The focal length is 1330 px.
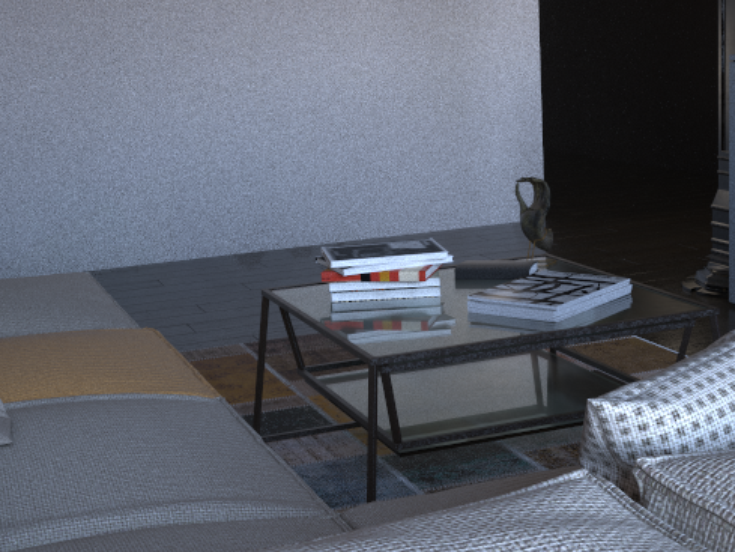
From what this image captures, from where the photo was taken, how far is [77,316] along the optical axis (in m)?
3.19

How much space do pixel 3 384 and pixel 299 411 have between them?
1.23 metres

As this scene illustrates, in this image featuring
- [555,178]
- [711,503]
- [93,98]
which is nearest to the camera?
[711,503]

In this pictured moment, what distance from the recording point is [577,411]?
8.83ft

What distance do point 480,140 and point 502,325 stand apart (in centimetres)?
383

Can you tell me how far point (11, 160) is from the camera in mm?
5702

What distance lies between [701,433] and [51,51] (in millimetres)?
4916

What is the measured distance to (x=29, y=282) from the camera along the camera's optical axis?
3.58 metres

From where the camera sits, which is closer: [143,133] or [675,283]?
[675,283]

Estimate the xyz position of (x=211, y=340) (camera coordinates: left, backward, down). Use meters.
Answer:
(0.52, -4.45, 0.22)

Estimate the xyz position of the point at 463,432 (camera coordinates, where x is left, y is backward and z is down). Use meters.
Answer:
(-0.19, -2.60, 0.31)

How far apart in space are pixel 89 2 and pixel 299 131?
1079 mm

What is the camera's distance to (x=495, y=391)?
296cm

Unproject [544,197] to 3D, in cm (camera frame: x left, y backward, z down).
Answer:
(-43, -321, -19)

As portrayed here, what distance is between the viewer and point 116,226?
5894 millimetres

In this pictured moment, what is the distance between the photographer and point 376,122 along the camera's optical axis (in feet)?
20.4

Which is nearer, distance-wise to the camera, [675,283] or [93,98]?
[675,283]

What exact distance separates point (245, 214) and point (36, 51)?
3.76 ft

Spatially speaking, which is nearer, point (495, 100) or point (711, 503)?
point (711, 503)

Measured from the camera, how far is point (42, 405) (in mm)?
2281

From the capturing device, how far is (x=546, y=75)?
9.66m

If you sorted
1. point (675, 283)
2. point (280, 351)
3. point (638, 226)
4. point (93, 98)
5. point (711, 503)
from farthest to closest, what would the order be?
point (638, 226) > point (93, 98) > point (675, 283) > point (280, 351) > point (711, 503)

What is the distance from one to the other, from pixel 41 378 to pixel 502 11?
171 inches
